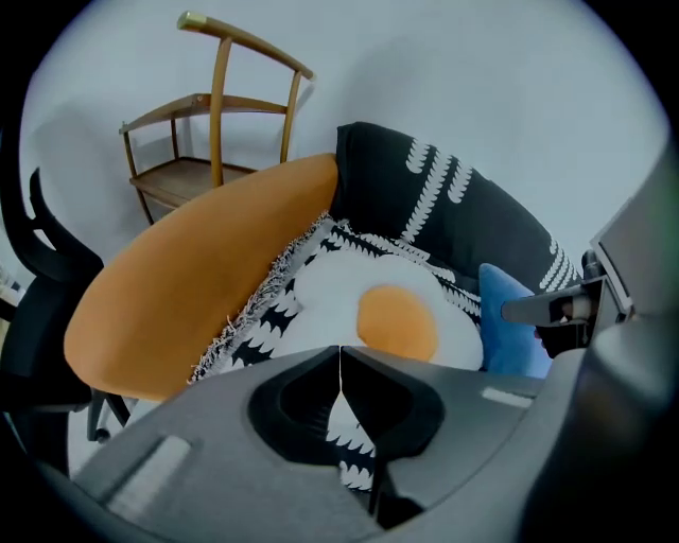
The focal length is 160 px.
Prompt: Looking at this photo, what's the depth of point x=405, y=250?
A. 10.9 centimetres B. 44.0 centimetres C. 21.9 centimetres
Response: B.

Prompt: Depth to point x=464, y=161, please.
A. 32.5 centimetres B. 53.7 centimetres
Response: A.

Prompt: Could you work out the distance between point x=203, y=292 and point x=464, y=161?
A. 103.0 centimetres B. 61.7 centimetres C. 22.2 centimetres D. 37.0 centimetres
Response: B.

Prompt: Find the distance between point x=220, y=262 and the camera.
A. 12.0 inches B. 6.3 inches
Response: B.

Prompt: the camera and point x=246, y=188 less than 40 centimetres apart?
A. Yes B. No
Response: A.

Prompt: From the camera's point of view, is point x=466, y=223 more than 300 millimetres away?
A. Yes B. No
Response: A.

